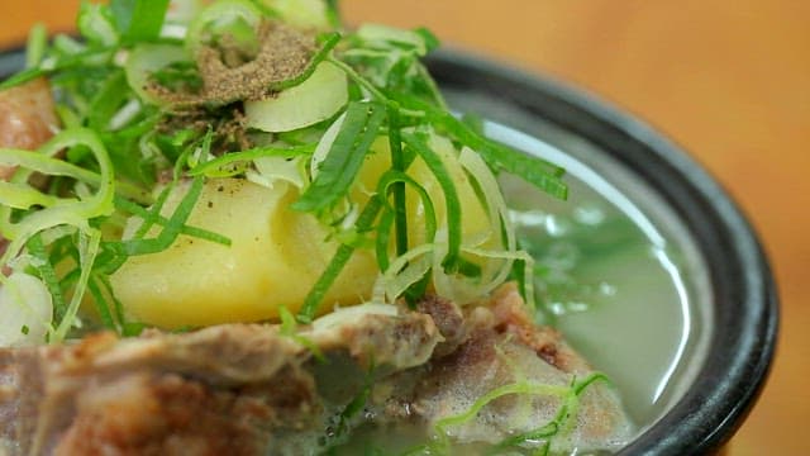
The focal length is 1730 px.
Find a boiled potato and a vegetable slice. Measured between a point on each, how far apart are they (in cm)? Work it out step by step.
Boiled potato: pixel (271, 248), depth ~ 32.6 cm
Vegetable slice: pixel (301, 101), depth ~ 34.0 cm
Offset across the image ~ 2.9 cm
Depth offset = 34.0 - 32.6 = 1.4 cm
Total distance = sqrt(offset across the image**2 + depth offset**2) = sqrt(2.9**2 + 1.4**2) = 3.2 cm
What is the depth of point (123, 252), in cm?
32.0
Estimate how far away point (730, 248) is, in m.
0.366
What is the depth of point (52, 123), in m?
0.377
